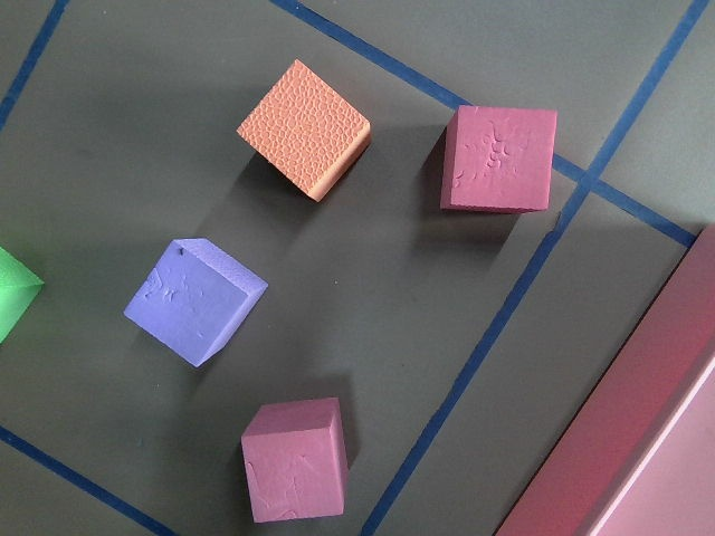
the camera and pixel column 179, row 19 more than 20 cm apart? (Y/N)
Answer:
Y
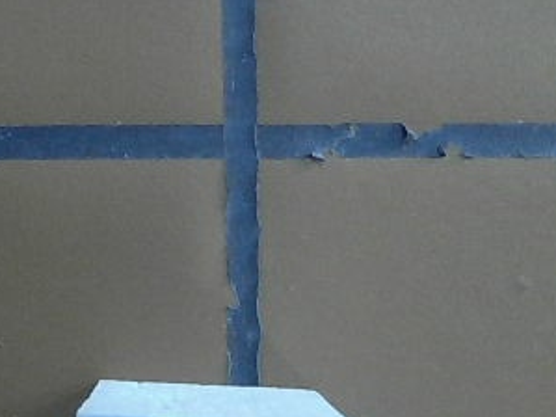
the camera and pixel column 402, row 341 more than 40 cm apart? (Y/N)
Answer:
N
